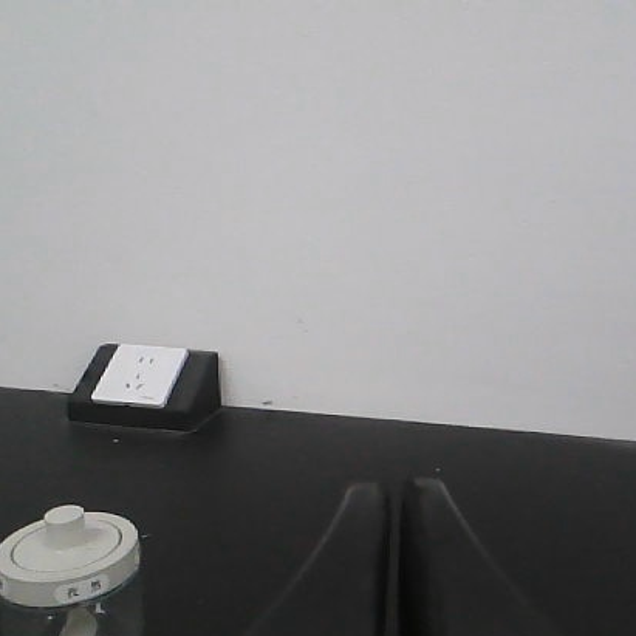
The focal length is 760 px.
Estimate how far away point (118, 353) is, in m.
0.916
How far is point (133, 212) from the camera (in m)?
0.888
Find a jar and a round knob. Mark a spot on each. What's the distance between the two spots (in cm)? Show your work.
Jar: pixel (70, 565), depth: about 44.3 cm
Round knob: pixel (65, 519), depth: about 46.0 cm
Gap in the image plane: about 2.5 cm
Depth gap = 46.0 - 44.3 = 1.7 cm
Straight-line distance = sqrt(gap in the image plane^2 + depth gap^2) = sqrt(2.5^2 + 1.7^2) = 3.0 cm
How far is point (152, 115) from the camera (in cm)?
84.9
